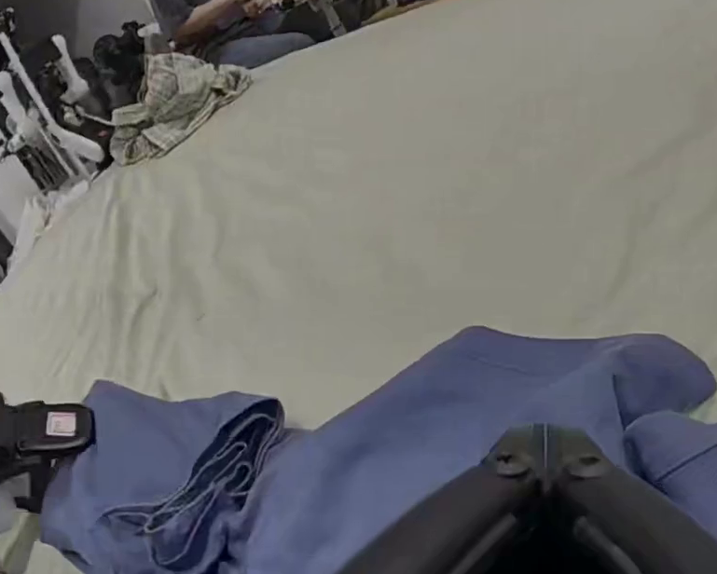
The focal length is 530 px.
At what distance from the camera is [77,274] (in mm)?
751

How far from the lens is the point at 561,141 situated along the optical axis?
35.2 centimetres

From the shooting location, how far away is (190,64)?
1079 mm

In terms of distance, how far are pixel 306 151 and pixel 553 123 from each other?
1.031 feet

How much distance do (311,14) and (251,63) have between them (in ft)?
1.183

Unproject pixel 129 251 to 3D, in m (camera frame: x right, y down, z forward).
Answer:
(-0.309, -0.036, 0.684)

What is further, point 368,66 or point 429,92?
point 368,66

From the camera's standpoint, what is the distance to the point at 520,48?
53.1 centimetres

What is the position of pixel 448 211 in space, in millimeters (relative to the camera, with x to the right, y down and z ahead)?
(62, -53, 364)

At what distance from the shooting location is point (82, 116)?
3016mm

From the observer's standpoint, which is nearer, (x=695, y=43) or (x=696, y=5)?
(x=695, y=43)

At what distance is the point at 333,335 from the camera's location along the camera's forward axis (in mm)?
335

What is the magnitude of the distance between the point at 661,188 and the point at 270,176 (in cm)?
43.9

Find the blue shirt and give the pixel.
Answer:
[422,452]

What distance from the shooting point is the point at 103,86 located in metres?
4.543

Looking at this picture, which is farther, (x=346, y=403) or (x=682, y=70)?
(x=682, y=70)

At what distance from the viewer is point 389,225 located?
391 mm

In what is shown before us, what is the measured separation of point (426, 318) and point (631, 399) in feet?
0.463
